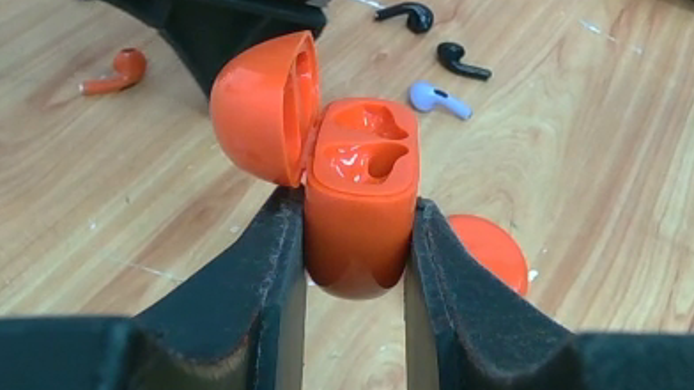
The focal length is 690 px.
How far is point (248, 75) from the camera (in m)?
0.125
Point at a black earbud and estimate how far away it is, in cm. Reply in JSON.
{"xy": [450, 52], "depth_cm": 37.5}
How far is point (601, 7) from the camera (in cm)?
44.7
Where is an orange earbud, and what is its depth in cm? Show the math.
Pixel: (128, 75)
Opposite edges: (96, 95), (143, 55)
Apparent span = √((143 − 96)² + (95 − 55)²) = 62 px
Actual span ≈ 2.9 cm
Distance from the camera = focal length × actual span ÷ apparent span = 690 × 2.9 ÷ 62 = 32.3 cm
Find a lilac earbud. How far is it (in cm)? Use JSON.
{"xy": [427, 96], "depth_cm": 35.0}
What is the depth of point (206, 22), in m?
0.272
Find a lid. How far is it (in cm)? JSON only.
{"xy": [266, 93], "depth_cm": 12.1}
